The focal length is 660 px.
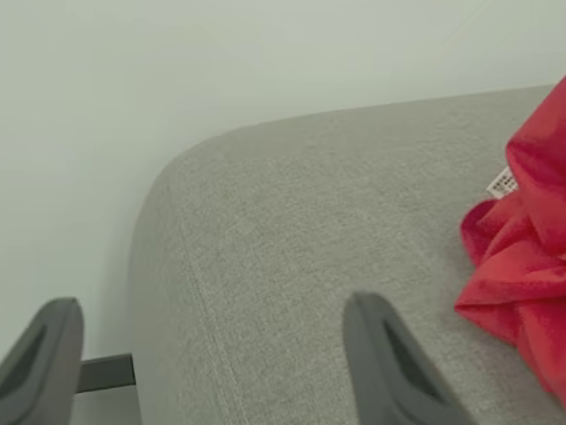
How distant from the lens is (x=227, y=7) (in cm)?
54.5

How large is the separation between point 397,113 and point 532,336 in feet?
0.939

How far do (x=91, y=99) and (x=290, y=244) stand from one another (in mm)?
272

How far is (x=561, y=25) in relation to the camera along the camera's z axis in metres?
0.642

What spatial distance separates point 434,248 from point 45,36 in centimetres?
34.8

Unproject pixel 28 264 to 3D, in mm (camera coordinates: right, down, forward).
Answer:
(-244, 49, 609)

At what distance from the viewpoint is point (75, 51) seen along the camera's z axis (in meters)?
0.524

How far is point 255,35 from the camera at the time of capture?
56.3 cm

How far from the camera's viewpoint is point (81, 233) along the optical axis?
609mm

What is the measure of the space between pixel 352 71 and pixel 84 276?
315 millimetres

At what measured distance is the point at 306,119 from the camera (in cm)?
52.3

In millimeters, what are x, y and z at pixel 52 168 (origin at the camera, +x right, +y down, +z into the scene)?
(-202, -40, 569)

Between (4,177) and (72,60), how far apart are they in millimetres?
122

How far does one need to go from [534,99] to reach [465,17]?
0.377ft

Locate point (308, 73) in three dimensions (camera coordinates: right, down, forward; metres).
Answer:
(0.021, -0.118, 0.594)

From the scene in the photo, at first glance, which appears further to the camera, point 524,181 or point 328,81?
point 328,81

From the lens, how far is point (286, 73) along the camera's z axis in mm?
588

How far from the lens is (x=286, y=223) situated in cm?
38.1

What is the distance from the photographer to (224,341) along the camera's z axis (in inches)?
12.75
